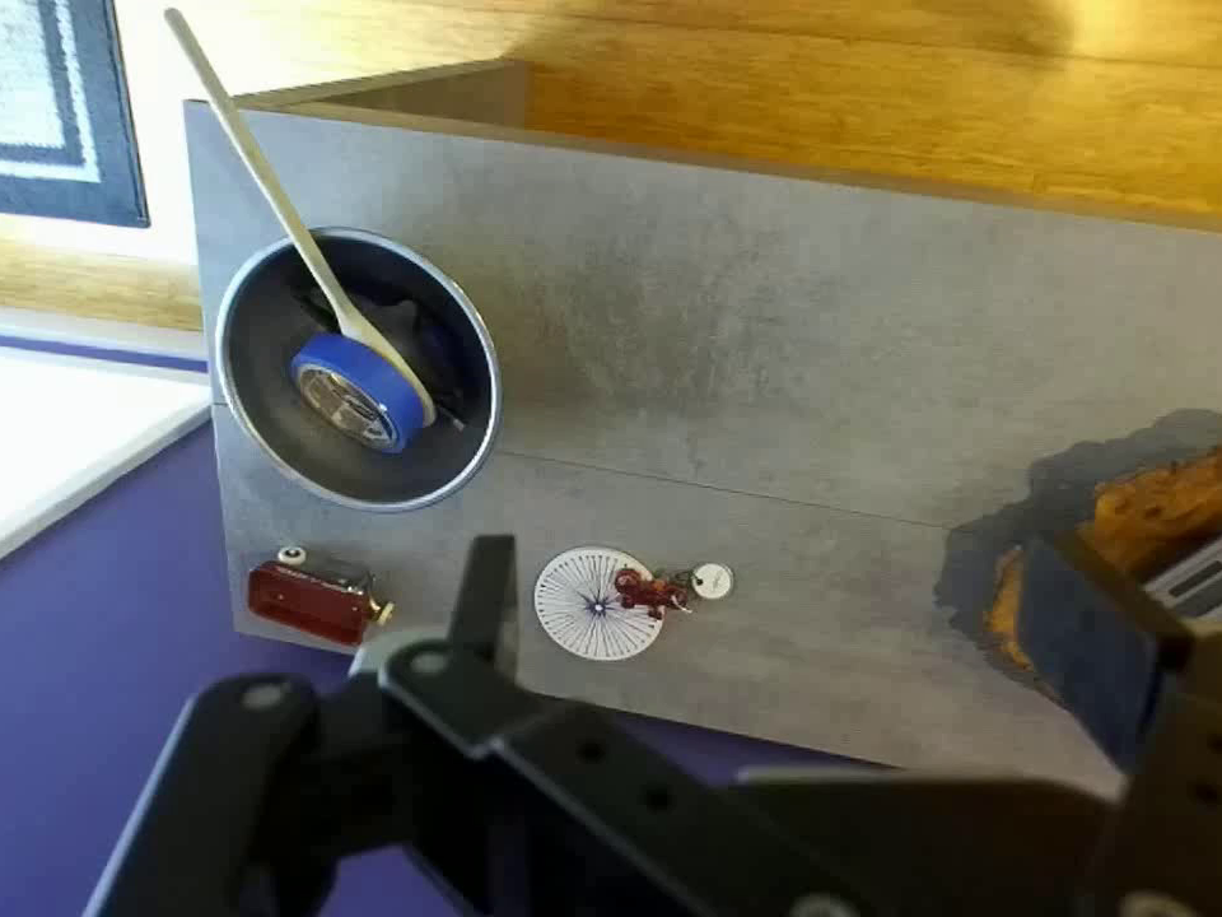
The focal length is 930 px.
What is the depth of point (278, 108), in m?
0.63
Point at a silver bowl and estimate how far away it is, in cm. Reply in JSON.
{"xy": [378, 482], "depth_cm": 66.2}
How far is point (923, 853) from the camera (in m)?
0.09
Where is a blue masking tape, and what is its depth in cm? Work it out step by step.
Position in the image: (350, 383)
Edge pixels: (303, 347), (413, 436)
Size in the image = √((413 − 303)² + (436 − 347)²) = 141 px
Real size ≈ 9.3 cm
Depth = focal length × real size ÷ size in the image = 930 × 9.3 ÷ 141 = 61.3 cm
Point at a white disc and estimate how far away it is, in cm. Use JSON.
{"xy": [605, 632], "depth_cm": 75.8}
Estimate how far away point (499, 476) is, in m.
0.71
